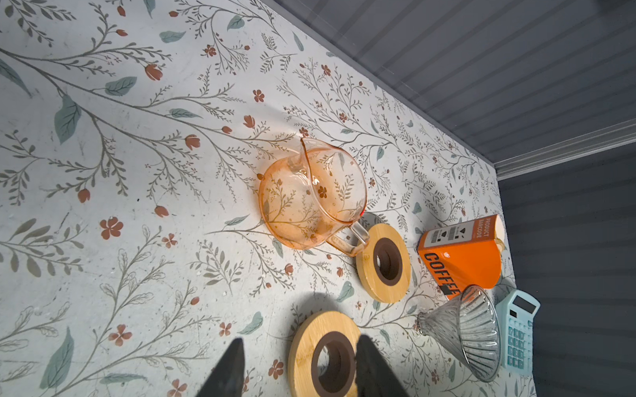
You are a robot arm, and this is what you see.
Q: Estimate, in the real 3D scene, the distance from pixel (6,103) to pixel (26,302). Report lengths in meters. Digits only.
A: 0.139
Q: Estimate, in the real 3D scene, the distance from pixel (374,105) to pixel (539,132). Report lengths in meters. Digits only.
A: 0.493
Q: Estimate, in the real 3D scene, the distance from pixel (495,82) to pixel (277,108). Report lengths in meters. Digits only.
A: 0.475
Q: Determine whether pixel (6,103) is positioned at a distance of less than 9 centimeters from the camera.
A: no
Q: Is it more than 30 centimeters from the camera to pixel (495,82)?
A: yes
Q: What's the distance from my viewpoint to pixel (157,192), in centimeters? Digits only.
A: 23.5
